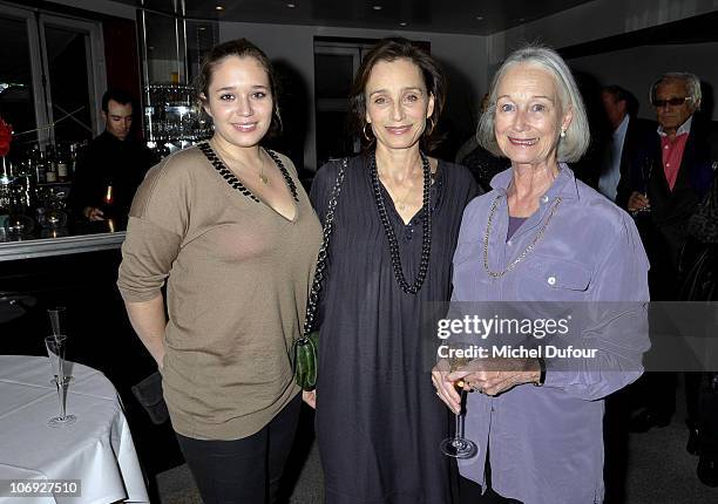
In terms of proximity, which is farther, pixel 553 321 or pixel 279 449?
pixel 279 449

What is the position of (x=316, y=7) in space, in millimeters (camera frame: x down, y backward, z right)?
(-3330, -7785, -583)

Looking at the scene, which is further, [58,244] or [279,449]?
[58,244]

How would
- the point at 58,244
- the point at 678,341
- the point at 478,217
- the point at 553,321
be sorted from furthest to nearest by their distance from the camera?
the point at 678,341, the point at 58,244, the point at 478,217, the point at 553,321

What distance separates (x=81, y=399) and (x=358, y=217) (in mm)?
950

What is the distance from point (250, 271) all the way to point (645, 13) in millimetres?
7153

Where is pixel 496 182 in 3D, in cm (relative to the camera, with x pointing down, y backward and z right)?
(-19, -159, 38)

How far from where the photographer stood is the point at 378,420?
1620 millimetres

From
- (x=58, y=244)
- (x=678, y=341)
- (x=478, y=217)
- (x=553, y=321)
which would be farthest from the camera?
(x=678, y=341)

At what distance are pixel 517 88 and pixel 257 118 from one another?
71 cm

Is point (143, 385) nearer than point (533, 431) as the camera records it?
No

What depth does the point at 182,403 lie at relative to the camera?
1.56m

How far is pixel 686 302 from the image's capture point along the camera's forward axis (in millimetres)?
2988

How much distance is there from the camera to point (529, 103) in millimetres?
1418

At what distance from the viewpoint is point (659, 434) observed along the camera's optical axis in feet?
10.7

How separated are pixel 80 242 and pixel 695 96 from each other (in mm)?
3558

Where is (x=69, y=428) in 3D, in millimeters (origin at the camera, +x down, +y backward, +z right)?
(454, -1470, -743)

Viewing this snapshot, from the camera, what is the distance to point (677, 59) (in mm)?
8828

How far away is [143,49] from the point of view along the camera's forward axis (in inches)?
290

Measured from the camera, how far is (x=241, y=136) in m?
1.61

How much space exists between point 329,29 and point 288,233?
8.39m

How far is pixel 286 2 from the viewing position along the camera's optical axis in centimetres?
746

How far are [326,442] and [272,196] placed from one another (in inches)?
28.8
